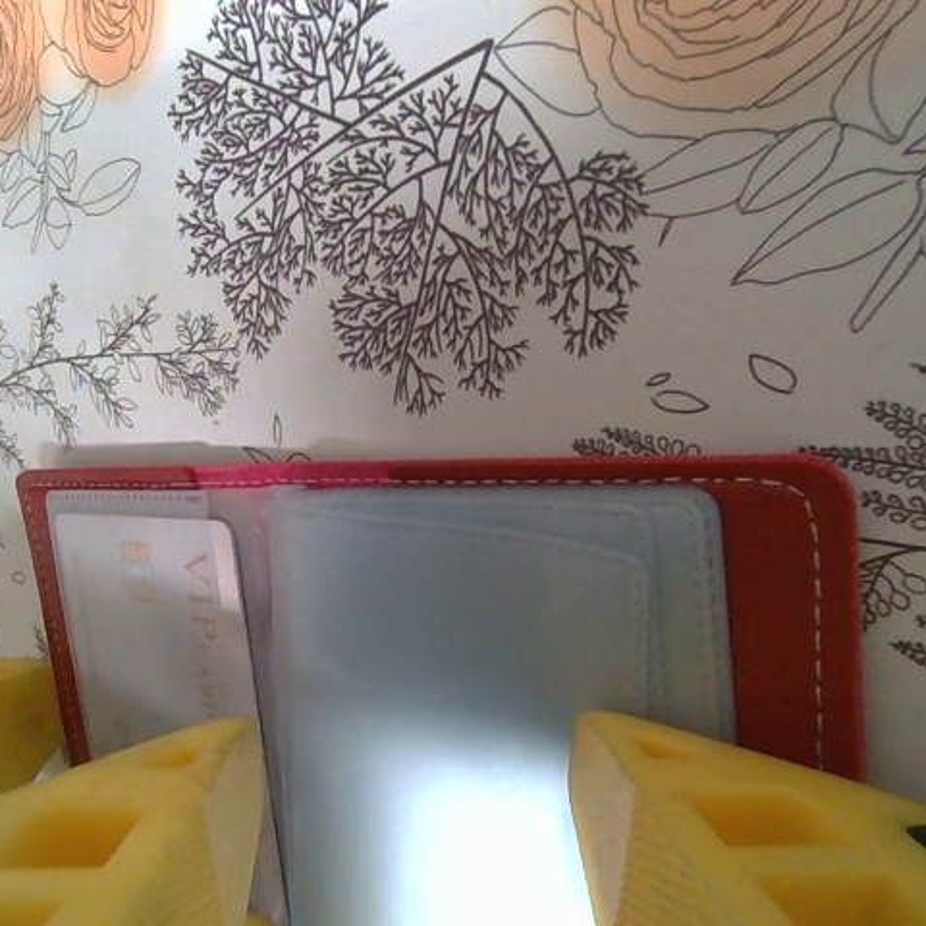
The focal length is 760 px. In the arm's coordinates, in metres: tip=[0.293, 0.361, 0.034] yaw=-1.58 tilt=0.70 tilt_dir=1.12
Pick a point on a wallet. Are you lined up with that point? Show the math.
Wallet: at (417, 618)
Where the gripper would land if lowered straight down: (479, 705)
Offset right in the image ~ -0.010 m
Offset up in the image ~ 0.011 m
Image right, in the arm's axes = (cos(yaw), sin(yaw)) = (cos(-1.58), sin(-1.58)) = (-0.009, -1.000)
Image up, in the arm's axes = (-sin(yaw), cos(yaw)) = (1.000, -0.009)
Move = offset right * image right + offset up * image up = -0.010 * (-0.009, -1.000) + 0.011 * (1.000, -0.009) = (0.011, 0.010) m
Target = tip + move = (0.293, 0.361) + (0.011, 0.010) = (0.304, 0.371) m
Length of the move = sqrt(0.011**2 + 0.010**2) = 0.015 m
Lined up (within 0.02 m)? 0.015 < 0.02, so yes
